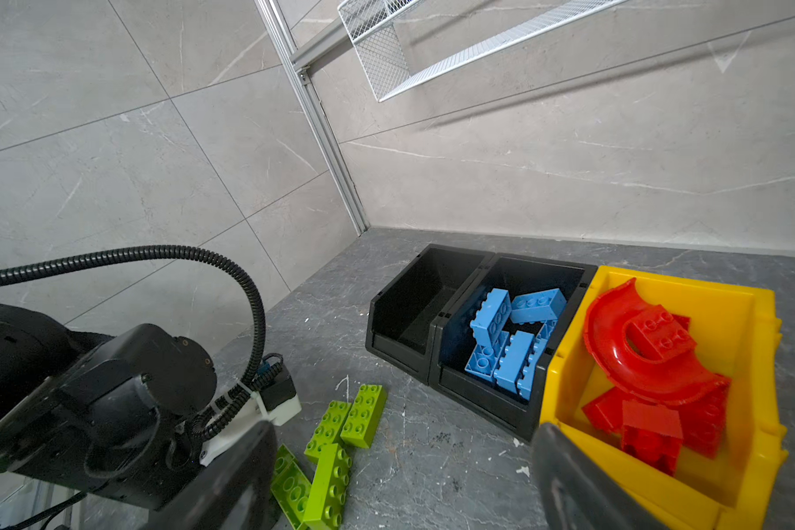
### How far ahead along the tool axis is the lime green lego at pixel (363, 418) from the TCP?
~17 cm

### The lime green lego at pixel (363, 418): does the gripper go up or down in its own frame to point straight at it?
down

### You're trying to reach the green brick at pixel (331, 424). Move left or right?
left

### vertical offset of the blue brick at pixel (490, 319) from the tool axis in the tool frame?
down 12 cm

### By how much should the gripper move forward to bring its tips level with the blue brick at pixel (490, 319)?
~21 cm

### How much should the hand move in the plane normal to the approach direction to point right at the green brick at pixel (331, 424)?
left 8 cm, down 23 cm

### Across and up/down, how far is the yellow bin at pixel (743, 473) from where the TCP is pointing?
right 20 cm, down 9 cm

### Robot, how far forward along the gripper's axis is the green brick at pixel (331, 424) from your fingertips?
~17 cm

